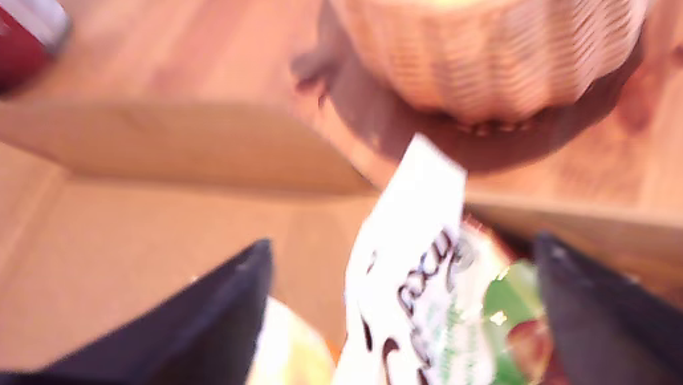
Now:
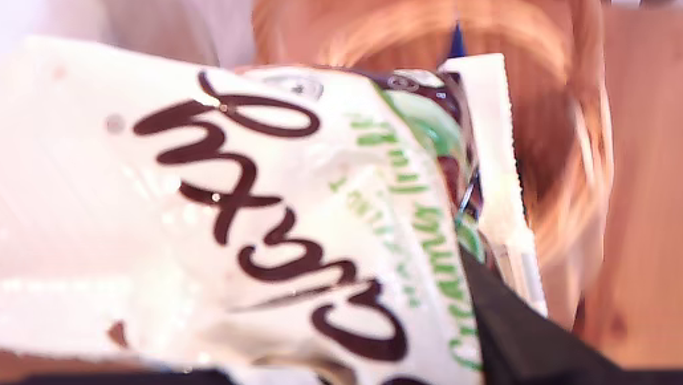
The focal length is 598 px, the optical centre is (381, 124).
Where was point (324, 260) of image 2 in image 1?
moved
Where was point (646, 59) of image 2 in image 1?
out of view
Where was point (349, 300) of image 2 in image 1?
moved
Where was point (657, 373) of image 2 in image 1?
on the gripper
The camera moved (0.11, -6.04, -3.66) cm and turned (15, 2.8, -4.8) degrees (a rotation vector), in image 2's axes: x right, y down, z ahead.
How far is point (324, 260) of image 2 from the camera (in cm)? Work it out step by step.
Match in image 1: it moved, so can't triangulate
Estimated depth ≈ 9.1 cm
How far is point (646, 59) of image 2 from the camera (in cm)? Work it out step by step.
Match in image 1: out of view, so can't triangulate
Estimated depth ≈ 52.5 cm
